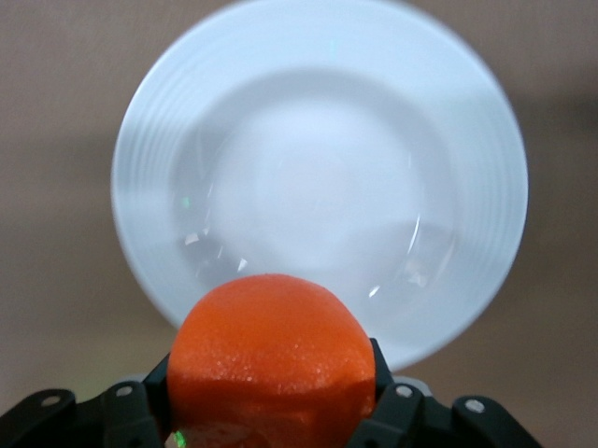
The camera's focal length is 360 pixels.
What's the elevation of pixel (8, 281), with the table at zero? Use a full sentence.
Pixel (8, 281) is 0.0 inches above the table.

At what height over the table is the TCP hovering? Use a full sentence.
The fingertips are 3.3 inches off the table.

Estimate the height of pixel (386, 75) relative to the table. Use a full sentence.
Measured up from the table, pixel (386, 75) is at 0.7 inches.

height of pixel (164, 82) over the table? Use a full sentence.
Relative to the table, the height of pixel (164, 82) is 1.1 inches.

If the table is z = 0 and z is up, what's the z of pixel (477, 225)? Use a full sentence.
Pixel (477, 225) is 0.7 inches above the table.

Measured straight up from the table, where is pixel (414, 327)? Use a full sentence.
Pixel (414, 327) is 0.7 inches above the table.

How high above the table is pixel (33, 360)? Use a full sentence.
Pixel (33, 360) is 0.0 inches above the table.

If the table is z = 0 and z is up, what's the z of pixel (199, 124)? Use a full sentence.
Pixel (199, 124) is 0.8 inches above the table.

